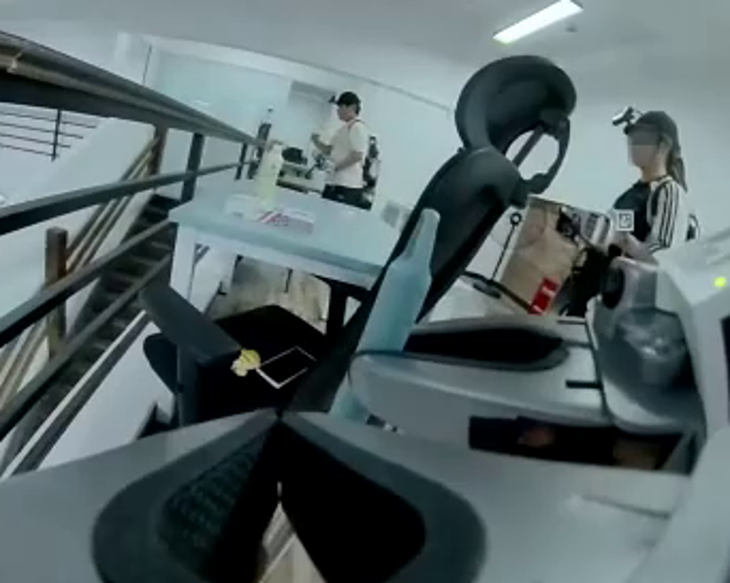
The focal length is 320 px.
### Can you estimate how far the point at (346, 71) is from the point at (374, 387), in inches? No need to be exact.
171 inches

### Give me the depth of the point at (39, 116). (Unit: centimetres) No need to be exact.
249 centimetres

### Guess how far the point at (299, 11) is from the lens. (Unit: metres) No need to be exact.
2.97 metres

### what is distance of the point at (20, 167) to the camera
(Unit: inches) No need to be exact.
102 inches

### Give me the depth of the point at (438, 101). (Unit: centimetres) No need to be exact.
384 centimetres

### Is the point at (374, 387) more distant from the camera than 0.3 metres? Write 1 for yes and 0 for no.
0

